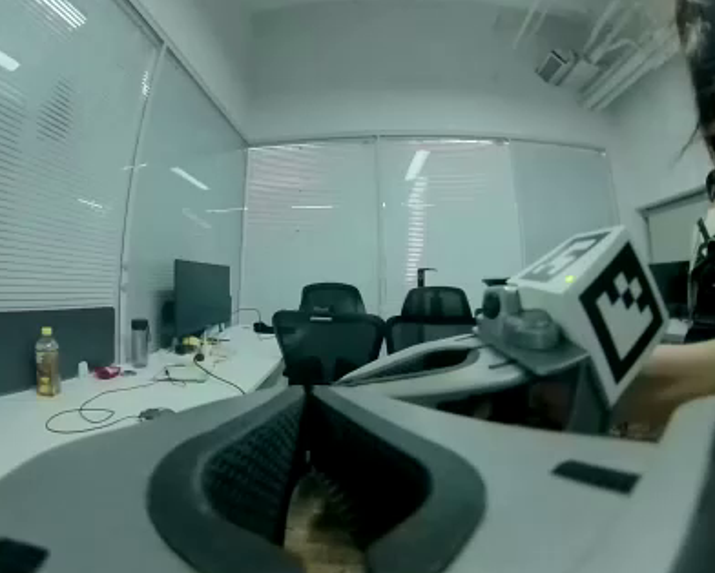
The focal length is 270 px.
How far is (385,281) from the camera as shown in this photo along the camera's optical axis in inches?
88.68

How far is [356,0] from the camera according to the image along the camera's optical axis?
2083mm

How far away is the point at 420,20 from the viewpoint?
7.147ft

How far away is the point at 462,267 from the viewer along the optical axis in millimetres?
2269

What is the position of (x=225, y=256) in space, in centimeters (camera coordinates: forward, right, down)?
(189.4, -98.9, -21.2)

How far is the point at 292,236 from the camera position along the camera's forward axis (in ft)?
7.318

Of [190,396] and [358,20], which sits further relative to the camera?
[358,20]

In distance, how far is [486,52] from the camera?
2229 millimetres

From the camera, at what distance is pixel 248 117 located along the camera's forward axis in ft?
7.031

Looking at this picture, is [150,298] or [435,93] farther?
[435,93]

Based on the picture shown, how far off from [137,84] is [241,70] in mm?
1501

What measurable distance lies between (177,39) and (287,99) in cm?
128.6

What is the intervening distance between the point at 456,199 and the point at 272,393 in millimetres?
2465

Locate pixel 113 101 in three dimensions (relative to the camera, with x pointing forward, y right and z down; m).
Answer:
(0.694, -0.987, -0.755)

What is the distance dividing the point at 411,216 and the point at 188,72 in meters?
1.953

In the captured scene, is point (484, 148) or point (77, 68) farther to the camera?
point (484, 148)

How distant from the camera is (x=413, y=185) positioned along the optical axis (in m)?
2.254

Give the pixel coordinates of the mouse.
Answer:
(155, 413)
